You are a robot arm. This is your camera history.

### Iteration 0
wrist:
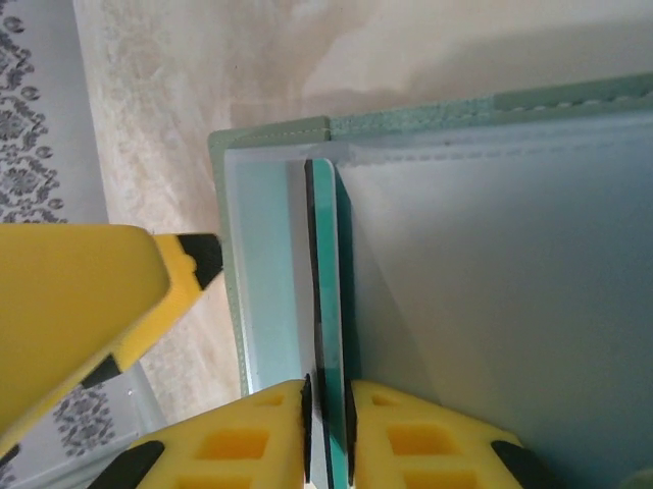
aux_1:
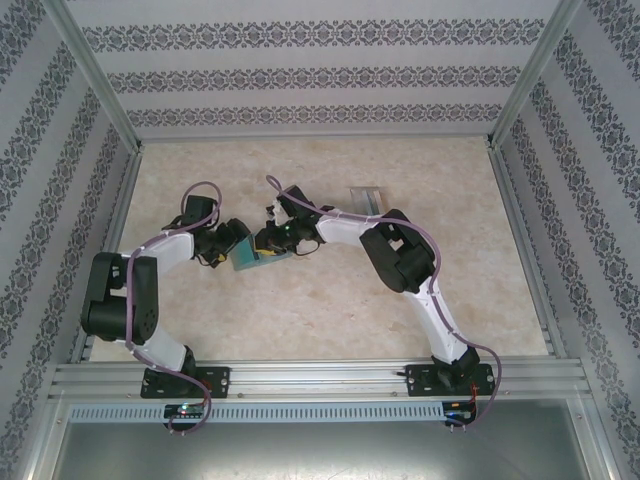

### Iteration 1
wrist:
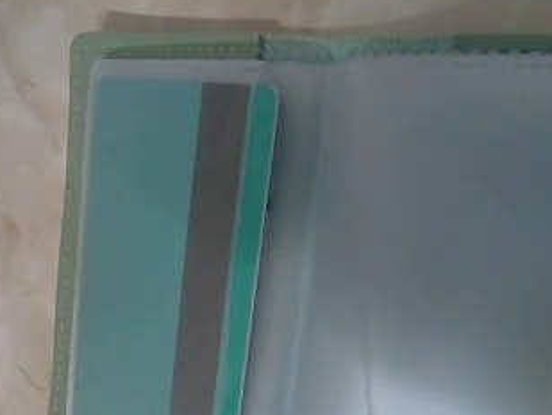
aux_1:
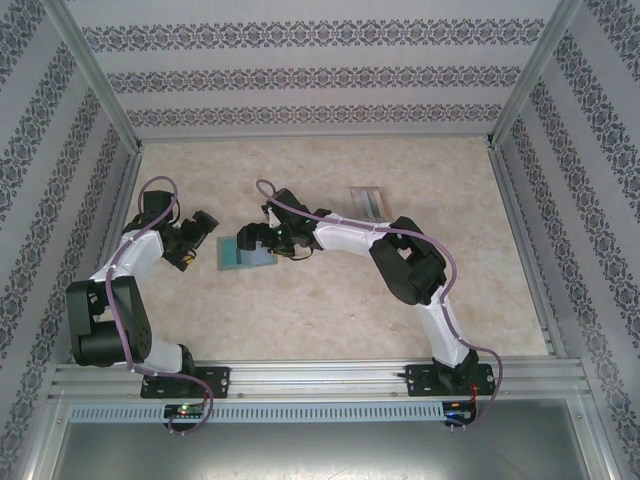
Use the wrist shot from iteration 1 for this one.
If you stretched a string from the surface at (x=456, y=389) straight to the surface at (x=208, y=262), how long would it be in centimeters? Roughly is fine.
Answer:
It comes to 6 cm.
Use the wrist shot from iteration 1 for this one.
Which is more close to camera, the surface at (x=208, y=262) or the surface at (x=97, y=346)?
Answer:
The surface at (x=208, y=262) is nearer.
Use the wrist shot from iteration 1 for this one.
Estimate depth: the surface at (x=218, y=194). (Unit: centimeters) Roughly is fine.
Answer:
Maybe 14 cm.
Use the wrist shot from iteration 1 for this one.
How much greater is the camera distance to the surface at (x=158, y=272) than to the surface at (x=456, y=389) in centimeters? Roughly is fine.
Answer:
by 4 cm
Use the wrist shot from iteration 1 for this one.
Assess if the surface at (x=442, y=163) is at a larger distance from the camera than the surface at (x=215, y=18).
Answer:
no
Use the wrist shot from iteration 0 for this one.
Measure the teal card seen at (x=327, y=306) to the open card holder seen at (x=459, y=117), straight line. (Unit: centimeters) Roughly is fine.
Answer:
approx 5 cm
